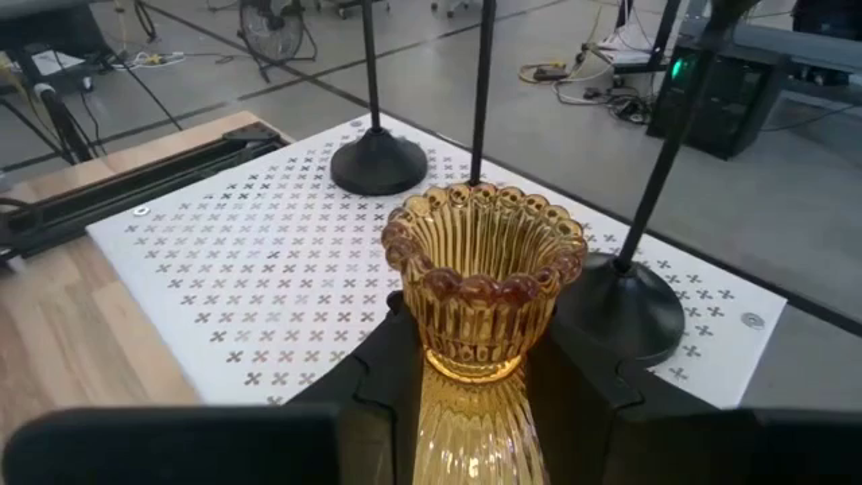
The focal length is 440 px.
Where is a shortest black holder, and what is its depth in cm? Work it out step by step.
Pixel: (381, 162)
Opposite edges: (332, 161), (426, 161)
Span in pixels = 426 - 332 = 94 px
Physical span ~ 6.4 cm
Depth = focal length * physical span / span in pixels = 440 * 6.4 / 94 = 30.0 cm
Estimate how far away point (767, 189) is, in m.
1.921
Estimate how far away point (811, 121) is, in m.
2.390
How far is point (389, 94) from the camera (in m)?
2.668
